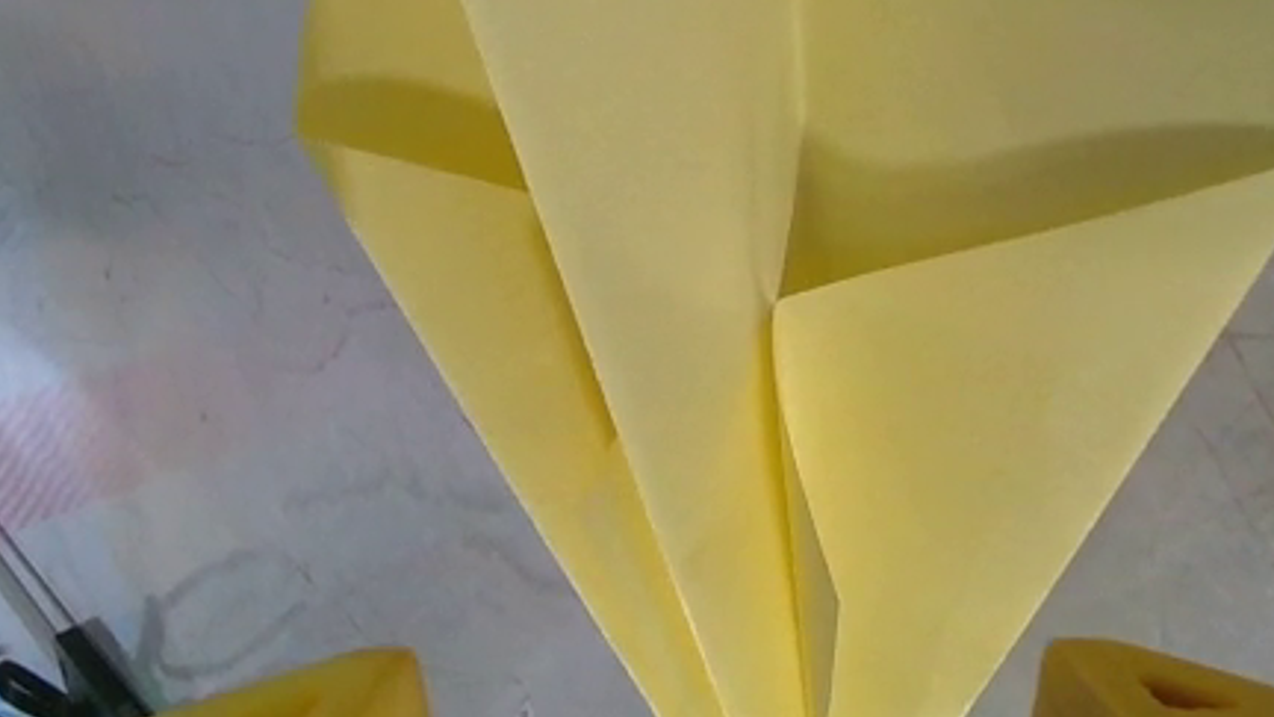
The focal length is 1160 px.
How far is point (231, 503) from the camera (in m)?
0.307
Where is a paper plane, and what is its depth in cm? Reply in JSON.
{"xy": [797, 92], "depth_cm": 10.9}
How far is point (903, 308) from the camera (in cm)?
10.6
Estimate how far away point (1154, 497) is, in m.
0.109
